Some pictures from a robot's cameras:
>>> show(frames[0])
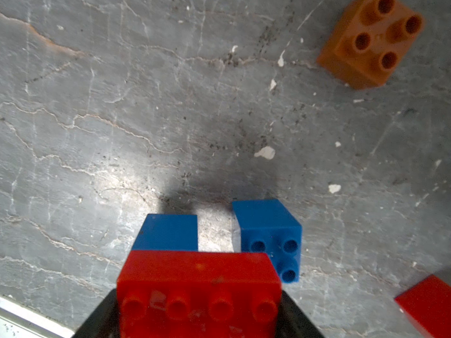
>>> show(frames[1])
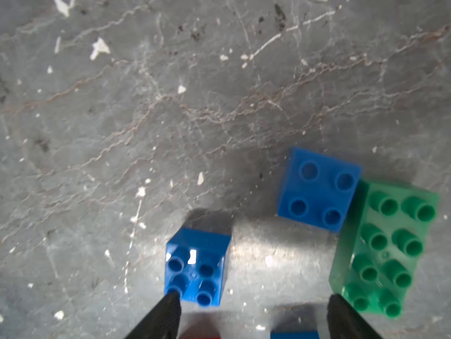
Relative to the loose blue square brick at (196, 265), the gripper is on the right.
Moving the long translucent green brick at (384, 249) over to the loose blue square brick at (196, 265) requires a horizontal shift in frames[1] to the left.
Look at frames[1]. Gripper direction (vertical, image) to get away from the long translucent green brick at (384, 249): down.
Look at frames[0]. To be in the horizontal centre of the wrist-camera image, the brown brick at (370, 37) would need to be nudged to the left.
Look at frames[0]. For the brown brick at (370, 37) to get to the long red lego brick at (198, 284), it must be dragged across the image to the left.
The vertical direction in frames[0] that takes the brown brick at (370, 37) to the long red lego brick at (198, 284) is down.
